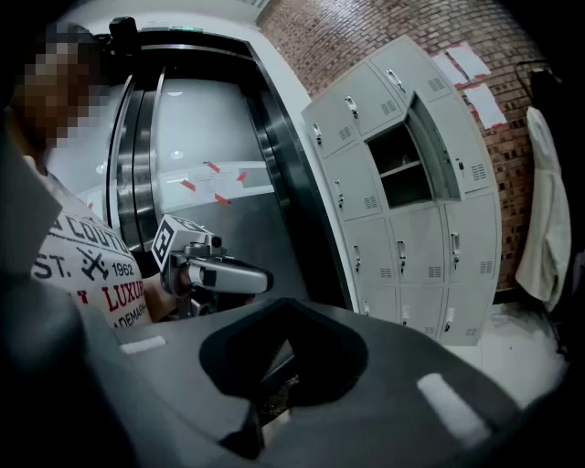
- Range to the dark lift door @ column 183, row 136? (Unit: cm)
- about 60.5 cm
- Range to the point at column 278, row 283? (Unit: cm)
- about 84.0 cm
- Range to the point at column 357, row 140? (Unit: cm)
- about 67.2 cm
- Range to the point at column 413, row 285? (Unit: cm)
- about 63.0 cm
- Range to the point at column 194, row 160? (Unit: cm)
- about 63.9 cm
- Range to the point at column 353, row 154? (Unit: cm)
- about 72.3 cm
